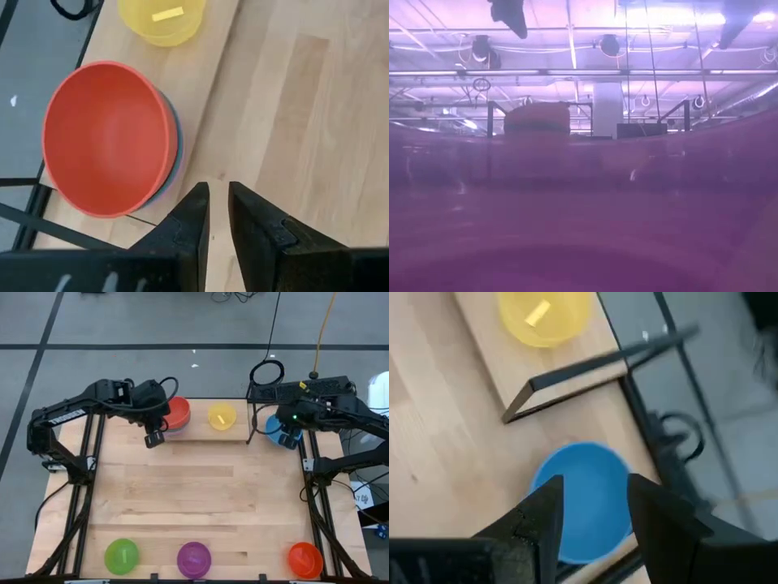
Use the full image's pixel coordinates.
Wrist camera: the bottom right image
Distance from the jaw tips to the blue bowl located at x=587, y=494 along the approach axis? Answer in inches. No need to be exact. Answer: 9 in
